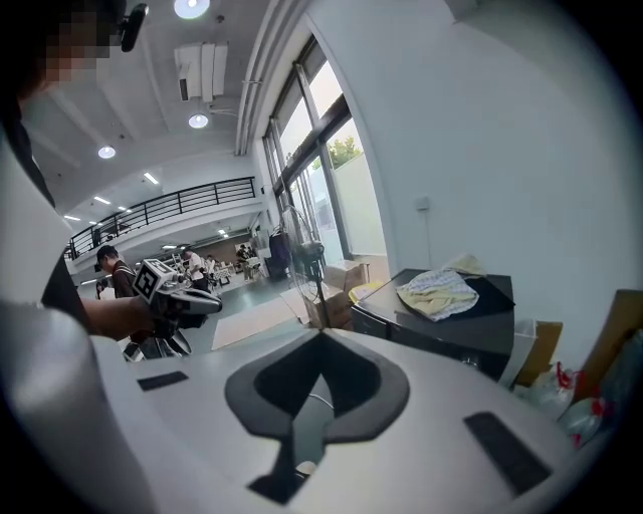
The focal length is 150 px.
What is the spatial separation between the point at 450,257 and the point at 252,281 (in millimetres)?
5220

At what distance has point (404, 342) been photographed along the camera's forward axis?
435 millimetres

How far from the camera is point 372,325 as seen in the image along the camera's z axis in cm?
54.6

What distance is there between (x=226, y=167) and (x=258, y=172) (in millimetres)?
1349

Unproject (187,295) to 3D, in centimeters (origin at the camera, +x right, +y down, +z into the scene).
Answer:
(-28.0, 8.5, 25.2)

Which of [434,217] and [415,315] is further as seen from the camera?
[434,217]

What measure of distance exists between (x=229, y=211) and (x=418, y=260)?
5.114m

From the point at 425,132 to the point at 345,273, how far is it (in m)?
1.475

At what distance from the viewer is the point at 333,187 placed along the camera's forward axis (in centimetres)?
210.9

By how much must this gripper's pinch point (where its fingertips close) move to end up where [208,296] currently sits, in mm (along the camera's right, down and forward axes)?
(-248, 41, 185)

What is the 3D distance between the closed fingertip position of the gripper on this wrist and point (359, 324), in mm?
602

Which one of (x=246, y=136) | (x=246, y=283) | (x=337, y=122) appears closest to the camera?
(x=337, y=122)

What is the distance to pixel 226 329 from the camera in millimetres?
2117

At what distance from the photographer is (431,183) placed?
81.1cm

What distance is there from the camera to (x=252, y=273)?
5.020m

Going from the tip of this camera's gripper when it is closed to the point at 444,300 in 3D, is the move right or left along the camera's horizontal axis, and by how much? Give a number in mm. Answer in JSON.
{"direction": "right", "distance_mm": 451}

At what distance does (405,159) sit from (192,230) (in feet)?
18.754

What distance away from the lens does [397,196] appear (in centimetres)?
106.3

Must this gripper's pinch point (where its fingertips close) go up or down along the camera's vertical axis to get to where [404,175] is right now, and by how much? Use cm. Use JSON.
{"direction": "up", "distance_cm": 64.4}

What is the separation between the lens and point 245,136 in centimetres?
347.0

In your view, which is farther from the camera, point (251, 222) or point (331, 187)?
point (251, 222)

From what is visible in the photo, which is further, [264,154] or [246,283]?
[246,283]

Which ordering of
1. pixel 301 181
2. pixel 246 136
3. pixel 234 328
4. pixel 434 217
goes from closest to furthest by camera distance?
pixel 434 217, pixel 234 328, pixel 301 181, pixel 246 136

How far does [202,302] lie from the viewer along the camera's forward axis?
250mm

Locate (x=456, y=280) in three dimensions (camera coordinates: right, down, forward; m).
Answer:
(0.538, 0.101, 0.476)

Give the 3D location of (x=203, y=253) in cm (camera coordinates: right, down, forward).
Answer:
(-426.4, -6.4, 470.5)

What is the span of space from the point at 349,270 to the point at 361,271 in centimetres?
17.1
